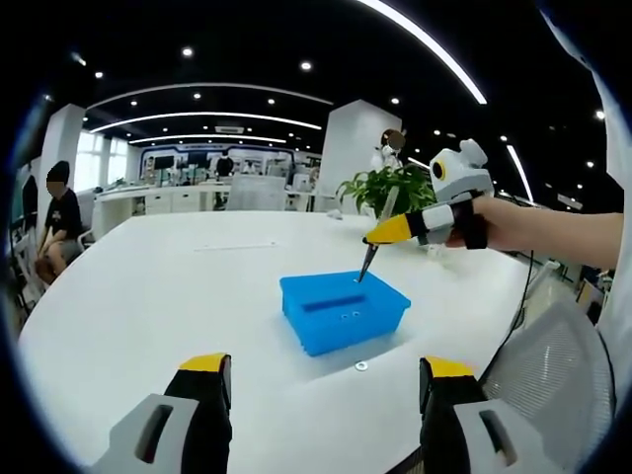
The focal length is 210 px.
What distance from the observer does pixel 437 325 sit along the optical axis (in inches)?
13.01

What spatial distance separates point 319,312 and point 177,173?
5608mm

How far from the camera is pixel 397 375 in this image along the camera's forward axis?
22.0 centimetres

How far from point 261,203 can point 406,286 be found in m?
1.435

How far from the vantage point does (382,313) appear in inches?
10.38

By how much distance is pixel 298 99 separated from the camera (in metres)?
3.206

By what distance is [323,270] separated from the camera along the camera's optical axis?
49.7cm

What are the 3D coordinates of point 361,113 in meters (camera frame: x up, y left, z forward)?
(2.308, -0.560, 2.731)

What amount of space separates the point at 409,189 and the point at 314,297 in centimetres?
58.2

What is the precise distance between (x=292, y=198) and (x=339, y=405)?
3.801 meters

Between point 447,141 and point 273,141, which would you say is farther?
point 273,141

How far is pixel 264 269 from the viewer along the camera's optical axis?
1.477 ft

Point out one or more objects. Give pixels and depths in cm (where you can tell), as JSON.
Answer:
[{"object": "white table", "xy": [148, 296]}, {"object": "tweezers", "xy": [370, 255], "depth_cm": 23.3}, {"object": "shallow blue container", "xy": [344, 310], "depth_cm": 34.1}]

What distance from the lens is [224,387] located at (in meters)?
0.072

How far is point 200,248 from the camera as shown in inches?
19.80

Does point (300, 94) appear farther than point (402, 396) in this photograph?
Yes

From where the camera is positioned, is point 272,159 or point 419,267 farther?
point 272,159

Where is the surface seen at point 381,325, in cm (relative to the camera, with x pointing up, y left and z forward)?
(-9.7, -7.8, 27.8)
